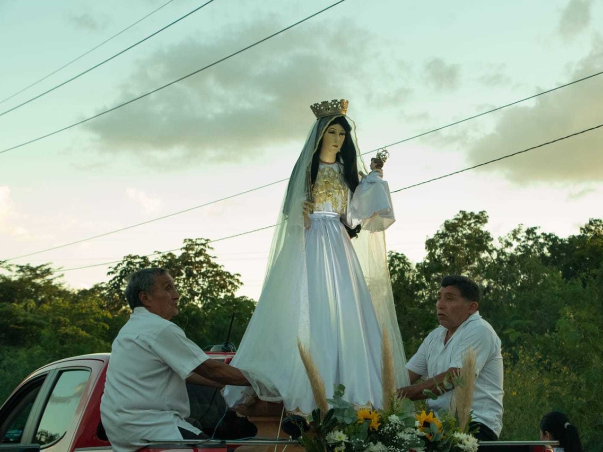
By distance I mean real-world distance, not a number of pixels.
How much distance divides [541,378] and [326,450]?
9495 millimetres

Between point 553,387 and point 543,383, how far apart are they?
0.48 metres

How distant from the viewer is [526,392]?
12.4 m

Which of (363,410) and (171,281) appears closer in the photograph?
(363,410)

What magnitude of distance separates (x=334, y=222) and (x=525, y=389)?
7.88 m

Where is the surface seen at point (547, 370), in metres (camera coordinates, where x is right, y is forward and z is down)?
(3.82, 13.44, 2.25)

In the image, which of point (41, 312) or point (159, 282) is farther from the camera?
point (41, 312)

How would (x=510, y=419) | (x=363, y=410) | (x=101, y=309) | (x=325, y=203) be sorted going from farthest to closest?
(x=101, y=309), (x=510, y=419), (x=325, y=203), (x=363, y=410)

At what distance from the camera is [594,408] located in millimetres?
10565

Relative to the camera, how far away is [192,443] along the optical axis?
4.04 meters

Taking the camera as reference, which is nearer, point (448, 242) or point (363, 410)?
point (363, 410)

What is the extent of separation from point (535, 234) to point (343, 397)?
4035cm

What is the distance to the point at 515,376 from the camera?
13304 mm

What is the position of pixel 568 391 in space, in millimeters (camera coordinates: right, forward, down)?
(3388, 10950, 2104)

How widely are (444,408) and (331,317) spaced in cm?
92

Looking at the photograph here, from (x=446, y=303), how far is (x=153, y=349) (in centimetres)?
209

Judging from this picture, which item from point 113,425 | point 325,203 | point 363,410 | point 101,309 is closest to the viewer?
point 363,410

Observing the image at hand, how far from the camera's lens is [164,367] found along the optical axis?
482 centimetres

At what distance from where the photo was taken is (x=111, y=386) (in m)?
4.88

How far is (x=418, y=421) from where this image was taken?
3768 millimetres

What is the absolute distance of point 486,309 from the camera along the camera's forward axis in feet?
89.5

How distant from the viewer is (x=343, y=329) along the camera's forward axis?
511 cm

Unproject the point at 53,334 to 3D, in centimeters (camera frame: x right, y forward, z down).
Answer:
(-1144, 4027, 502)
